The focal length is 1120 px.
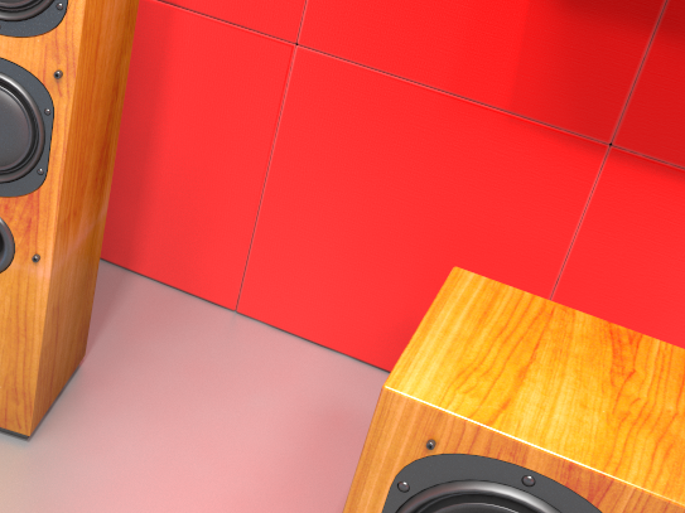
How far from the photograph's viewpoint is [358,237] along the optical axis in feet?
6.09

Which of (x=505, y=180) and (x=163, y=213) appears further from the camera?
(x=163, y=213)

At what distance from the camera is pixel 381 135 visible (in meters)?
1.78

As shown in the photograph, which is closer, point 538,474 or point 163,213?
point 538,474

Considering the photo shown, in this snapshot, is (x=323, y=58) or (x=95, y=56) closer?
(x=95, y=56)

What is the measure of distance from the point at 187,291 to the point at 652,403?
93 cm

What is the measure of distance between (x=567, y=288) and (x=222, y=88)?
0.64 metres

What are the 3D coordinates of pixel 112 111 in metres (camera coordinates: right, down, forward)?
(-0.31, -0.20, 1.50)

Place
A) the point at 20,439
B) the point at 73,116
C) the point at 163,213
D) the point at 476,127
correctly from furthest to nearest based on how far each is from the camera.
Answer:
the point at 163,213 → the point at 476,127 → the point at 20,439 → the point at 73,116

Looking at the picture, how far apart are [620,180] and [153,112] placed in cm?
76

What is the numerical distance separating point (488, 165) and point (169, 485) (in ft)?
2.24

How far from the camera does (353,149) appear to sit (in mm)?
1803

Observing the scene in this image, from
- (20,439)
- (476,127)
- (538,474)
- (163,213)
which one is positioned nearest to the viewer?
(538,474)

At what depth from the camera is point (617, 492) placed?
46.7 inches

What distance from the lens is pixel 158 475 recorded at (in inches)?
61.0

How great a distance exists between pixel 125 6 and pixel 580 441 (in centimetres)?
77

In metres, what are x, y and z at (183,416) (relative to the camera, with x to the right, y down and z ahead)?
(-0.24, 0.24, 1.68)

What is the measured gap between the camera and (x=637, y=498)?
46.5 inches

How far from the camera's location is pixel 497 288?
1503 mm

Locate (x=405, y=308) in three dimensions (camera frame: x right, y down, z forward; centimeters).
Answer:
(10, 9, 188)

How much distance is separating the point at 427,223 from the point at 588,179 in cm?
26

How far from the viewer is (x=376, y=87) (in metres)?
1.75

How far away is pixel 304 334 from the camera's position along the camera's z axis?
1961mm
